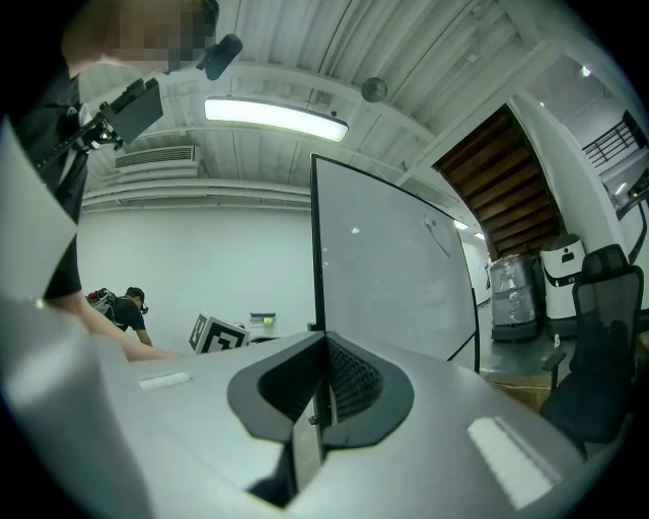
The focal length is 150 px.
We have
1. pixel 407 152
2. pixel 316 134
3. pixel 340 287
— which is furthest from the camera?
pixel 407 152

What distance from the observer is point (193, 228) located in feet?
5.554

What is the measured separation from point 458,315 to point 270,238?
2.079 m

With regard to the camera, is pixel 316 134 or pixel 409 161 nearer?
pixel 316 134

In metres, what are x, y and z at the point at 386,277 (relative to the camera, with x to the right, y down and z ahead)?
(0.202, 0.065, 0.484)

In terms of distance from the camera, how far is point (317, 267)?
0.393m

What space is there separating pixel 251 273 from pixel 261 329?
2.293ft

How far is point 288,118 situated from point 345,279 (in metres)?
1.289

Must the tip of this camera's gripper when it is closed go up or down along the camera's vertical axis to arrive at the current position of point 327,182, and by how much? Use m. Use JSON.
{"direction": "up", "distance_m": 0.307}

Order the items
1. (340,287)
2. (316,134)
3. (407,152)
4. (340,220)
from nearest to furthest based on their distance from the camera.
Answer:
(340,287) < (340,220) < (316,134) < (407,152)

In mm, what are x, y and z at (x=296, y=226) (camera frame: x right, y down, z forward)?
(-420, -452, 2165)

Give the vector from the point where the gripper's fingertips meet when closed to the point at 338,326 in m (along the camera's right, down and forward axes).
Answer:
(0.039, 0.122, 0.259)

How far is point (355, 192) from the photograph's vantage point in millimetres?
537

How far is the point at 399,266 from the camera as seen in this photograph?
52.6 centimetres

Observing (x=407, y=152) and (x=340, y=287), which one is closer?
(x=340, y=287)

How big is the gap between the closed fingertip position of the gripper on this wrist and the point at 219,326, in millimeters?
157

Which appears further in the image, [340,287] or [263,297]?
[263,297]

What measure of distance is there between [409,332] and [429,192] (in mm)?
2620

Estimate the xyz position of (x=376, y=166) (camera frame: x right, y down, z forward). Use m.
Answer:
(0.697, -1.245, 1.857)

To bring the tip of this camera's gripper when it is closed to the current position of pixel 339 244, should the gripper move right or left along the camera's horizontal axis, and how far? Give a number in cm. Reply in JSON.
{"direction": "right", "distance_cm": 4.6}

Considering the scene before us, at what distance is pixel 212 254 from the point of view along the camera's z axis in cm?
169.9

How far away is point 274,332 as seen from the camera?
1.663 meters

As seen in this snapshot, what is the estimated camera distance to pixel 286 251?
201.5 cm

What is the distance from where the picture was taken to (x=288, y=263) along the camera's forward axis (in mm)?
1979

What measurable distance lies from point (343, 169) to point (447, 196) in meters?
2.528

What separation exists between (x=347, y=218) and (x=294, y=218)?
1.845 m

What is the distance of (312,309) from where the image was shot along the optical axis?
189.6cm
